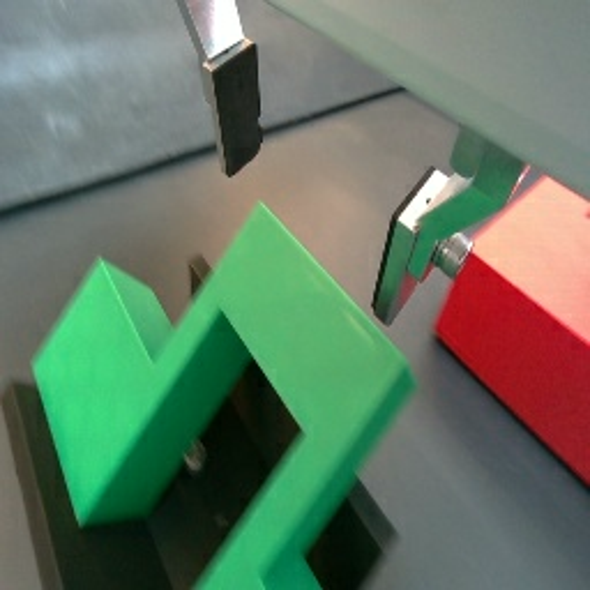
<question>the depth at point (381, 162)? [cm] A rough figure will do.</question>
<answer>35 cm</answer>
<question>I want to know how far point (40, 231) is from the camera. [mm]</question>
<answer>240 mm</answer>
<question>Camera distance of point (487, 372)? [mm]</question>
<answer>203 mm</answer>
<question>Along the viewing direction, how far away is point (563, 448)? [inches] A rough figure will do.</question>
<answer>7 in</answer>
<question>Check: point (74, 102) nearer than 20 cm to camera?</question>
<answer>Nope</answer>
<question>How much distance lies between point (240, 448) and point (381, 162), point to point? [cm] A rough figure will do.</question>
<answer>26 cm</answer>
